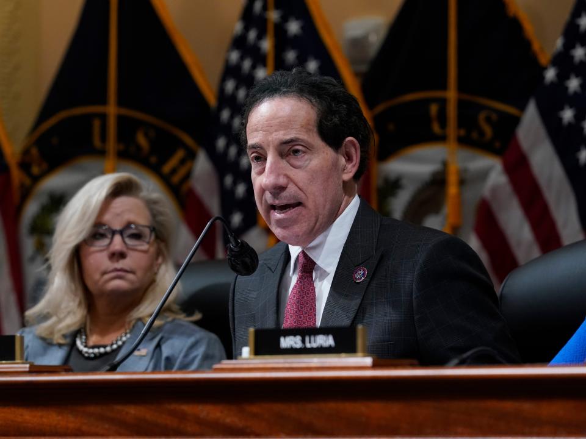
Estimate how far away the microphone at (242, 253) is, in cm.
467.2
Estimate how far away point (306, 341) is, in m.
3.21
